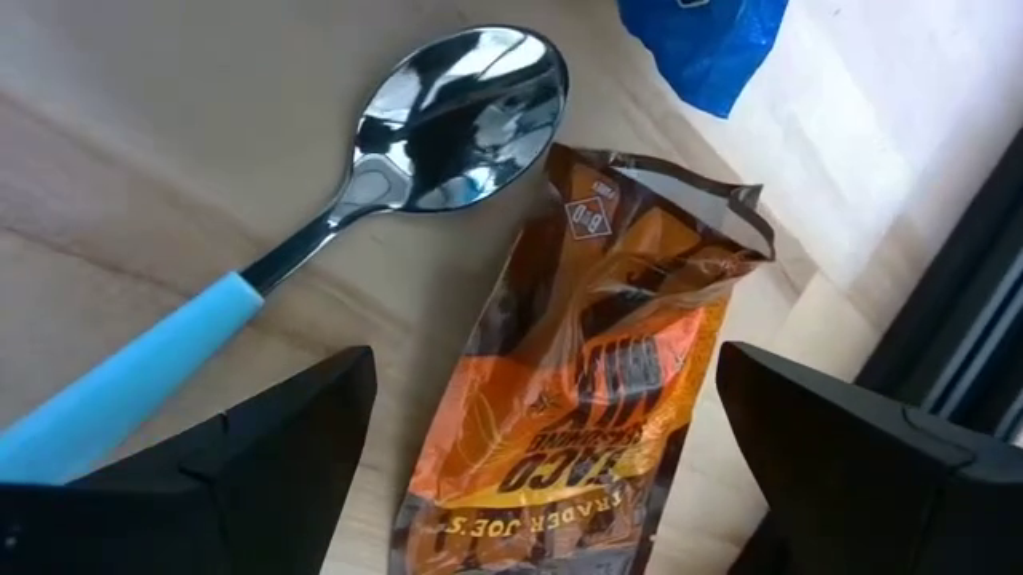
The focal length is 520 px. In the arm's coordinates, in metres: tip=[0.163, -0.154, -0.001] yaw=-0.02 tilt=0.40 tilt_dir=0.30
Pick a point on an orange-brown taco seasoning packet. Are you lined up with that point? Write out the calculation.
Orange-brown taco seasoning packet: at (595, 384)
Where the gripper would land: (558, 373)
Gap right in the image ≈ 0.005 m
Gap up in the image ≈ 0.000 m
Image right, in the arm's axes = (cos(yaw), sin(yaw)) = (cos(-0.02), sin(-0.02)) = (1.000, -0.020)
Image up, in the arm's axes = (-sin(yaw), cos(yaw)) = (0.020, 1.000)
Move = gap right * image right + gap up * image up = 0.005 * (1.000, -0.020) + 0.000 * (0.020, 1.000) = (0.005, 0.000) m
Goal = tip + move = (0.163, -0.154) + (0.005, 0.000) = (0.168, -0.154) m
Length of the move = sqrt(0.005^2 + 0.000^2) = 0.005 m
Lined up (within 0.02 m)? 0.005 < 0.02, so yes
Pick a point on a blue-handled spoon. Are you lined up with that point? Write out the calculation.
Blue-handled spoon: at (432, 118)
Where the gripper would land: (558, 373)
Gap right in the image ≈ -0.024 m
Gap up in the image ≈ 0.051 m
Image right, in the arm's axes = (cos(yaw), sin(yaw)) = (cos(-0.02), sin(-0.02)) = (1.000, -0.020)
Image up, in the arm's axes = (-sin(yaw), cos(yaw)) = (0.020, 1.000)
Move = gap right * image right + gap up * image up = -0.024 * (1.000, -0.020) + 0.051 * (0.020, 1.000) = (-0.023, 0.051) m
Goal = tip + move = (0.163, -0.154) + (-0.023, 0.051) = (0.140, -0.103) m
Length of the move = sqrt((-0.023)^2 + 0.051^2) = 0.056 m
Lined up (within 0.02 m)? 0.056 >= 0.02, so no
